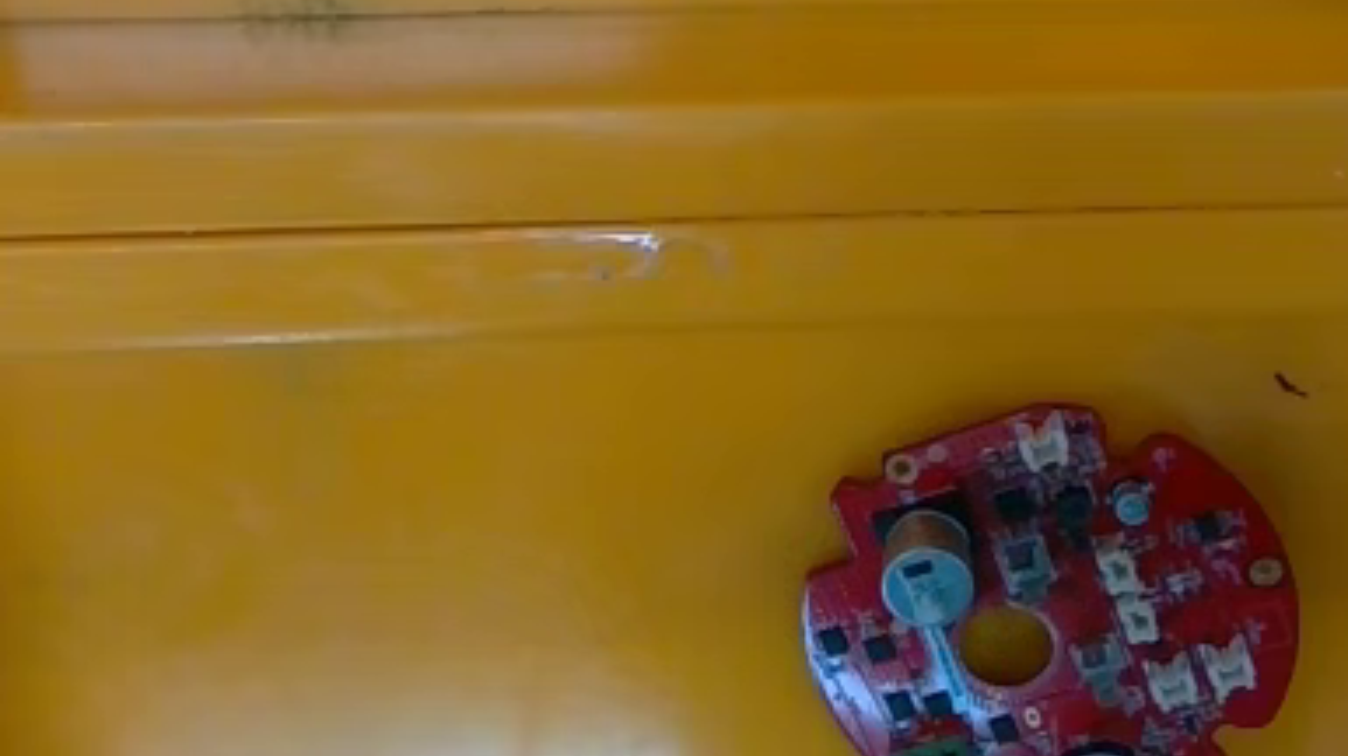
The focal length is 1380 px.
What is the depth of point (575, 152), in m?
0.174
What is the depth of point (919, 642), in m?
0.263
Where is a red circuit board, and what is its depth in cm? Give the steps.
Pixel: (1157, 600)
Endpoints: (806, 645), (1293, 591)
Apparent size = √((1293 - 806)² + (645 - 591)²) = 490 px
Real size ≈ 9.2 cm
Depth = focal length × real size / apparent size = 1380 × 9.2 / 490 = 25.9 cm
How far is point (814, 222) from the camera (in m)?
0.178
